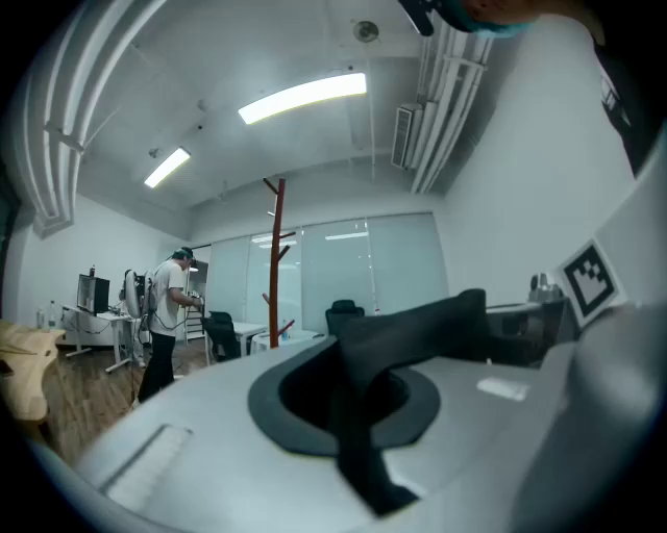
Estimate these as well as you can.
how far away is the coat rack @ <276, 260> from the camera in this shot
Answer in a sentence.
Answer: It's roughly 2.0 ft from the lens.
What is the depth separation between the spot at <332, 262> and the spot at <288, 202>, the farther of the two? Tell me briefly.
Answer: Around 1.4 ft deeper.
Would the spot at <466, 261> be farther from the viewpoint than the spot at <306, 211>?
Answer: no
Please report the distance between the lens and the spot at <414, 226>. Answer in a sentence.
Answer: That's 7.8 ft.
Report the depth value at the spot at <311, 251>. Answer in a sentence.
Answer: It's roughly 8.3 ft from the lens.
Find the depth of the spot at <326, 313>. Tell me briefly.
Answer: About 6.8 ft from the camera.
